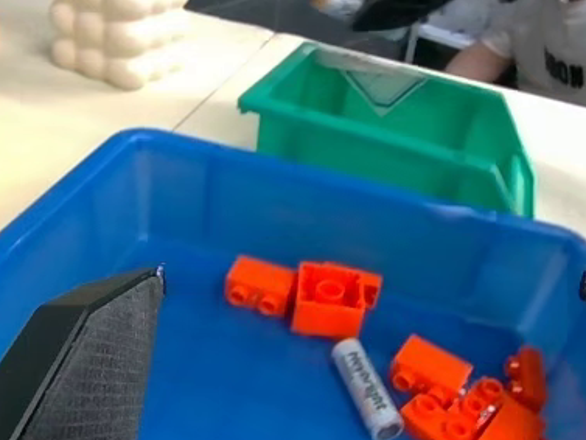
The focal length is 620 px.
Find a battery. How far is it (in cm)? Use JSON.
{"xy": [383, 419], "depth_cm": 23.6}
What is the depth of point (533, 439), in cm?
23.8
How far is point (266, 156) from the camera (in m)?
0.30
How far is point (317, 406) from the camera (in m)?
0.25
